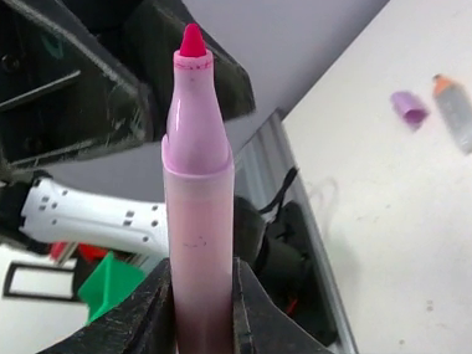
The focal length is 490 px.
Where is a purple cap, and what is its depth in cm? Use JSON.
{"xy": [409, 107], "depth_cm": 49.5}
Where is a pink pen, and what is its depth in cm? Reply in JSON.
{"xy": [196, 149], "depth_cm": 9.3}
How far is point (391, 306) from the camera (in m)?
0.45
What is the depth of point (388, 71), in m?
0.57
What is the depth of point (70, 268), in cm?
208.4
